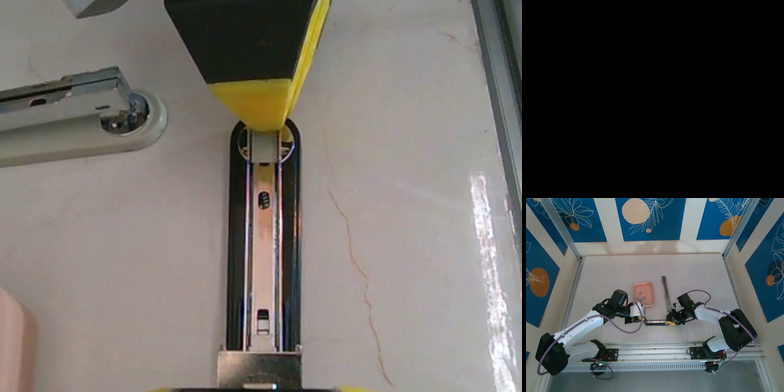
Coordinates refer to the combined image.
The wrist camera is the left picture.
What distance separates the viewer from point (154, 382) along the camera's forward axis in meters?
0.223

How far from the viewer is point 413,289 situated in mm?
231

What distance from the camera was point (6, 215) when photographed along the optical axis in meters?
0.269

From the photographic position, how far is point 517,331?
219mm

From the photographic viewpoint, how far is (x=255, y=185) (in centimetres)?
25.5

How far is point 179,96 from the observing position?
292mm

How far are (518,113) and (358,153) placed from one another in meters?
0.088

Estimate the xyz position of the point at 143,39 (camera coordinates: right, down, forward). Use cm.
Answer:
(-7.1, -9.5, 31.3)

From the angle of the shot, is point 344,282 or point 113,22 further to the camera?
point 113,22

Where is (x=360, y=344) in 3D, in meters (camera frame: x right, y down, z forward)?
(0.044, 0.066, 0.222)

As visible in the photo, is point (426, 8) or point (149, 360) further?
point (426, 8)

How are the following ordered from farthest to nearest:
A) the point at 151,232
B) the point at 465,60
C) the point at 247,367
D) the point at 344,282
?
the point at 465,60
the point at 151,232
the point at 344,282
the point at 247,367

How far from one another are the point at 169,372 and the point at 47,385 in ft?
0.192

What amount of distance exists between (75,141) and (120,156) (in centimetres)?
2.6

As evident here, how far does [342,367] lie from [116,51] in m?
0.223

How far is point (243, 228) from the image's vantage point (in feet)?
0.817

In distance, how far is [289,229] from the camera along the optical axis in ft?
0.812
